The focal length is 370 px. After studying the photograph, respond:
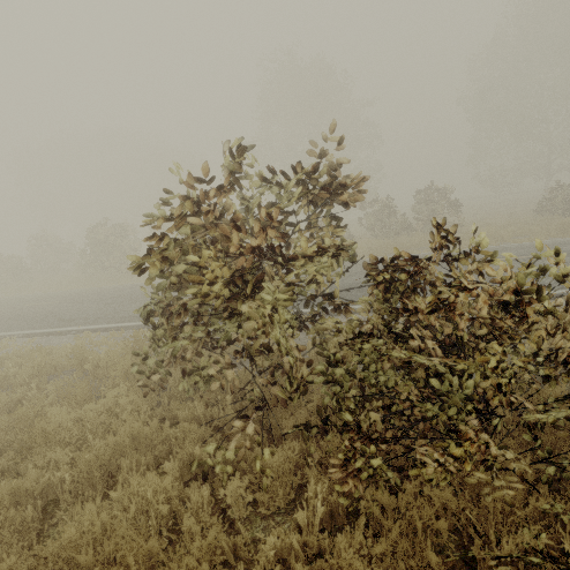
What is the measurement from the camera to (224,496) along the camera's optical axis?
3693 mm

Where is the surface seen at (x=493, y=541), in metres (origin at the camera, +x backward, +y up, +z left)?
(-2.91, -1.92, -1.56)

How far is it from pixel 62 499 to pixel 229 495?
2.05m

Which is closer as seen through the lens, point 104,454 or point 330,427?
point 330,427

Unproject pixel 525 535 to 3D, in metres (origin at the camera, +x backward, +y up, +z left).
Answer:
(-2.75, -1.77, -1.70)

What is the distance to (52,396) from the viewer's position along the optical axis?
21.0 feet

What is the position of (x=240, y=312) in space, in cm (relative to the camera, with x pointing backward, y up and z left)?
(-371, -26, 45)

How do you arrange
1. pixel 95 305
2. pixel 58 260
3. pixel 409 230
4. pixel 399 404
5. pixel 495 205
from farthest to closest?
pixel 495 205
pixel 58 260
pixel 409 230
pixel 95 305
pixel 399 404

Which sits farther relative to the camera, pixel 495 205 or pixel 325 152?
pixel 495 205

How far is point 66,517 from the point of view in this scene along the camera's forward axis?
3941mm

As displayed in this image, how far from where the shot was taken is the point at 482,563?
8.97 feet

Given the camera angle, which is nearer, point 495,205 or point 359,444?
point 359,444

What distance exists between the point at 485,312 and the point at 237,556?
117 inches

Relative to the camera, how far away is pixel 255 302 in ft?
10.7

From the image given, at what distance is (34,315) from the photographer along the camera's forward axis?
43.1 feet

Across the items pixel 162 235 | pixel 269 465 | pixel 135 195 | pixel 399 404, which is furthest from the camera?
pixel 135 195

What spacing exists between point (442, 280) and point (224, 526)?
313 cm

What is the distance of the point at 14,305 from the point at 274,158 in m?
28.6

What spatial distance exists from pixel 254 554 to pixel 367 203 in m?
20.0

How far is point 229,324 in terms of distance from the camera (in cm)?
362
